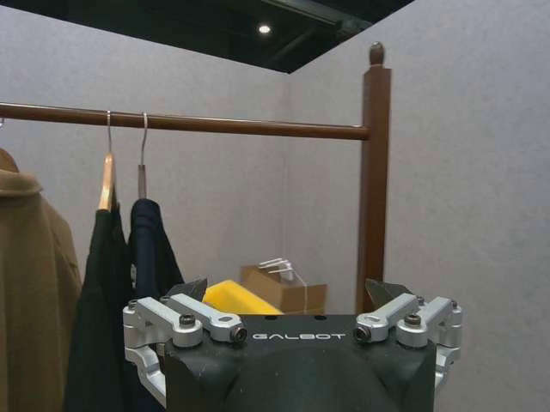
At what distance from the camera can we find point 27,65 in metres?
1.127

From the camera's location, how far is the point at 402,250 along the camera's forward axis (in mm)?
1030

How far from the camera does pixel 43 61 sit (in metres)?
1.128

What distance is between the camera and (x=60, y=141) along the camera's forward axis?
4.313 ft

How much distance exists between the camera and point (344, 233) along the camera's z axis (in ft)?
3.812
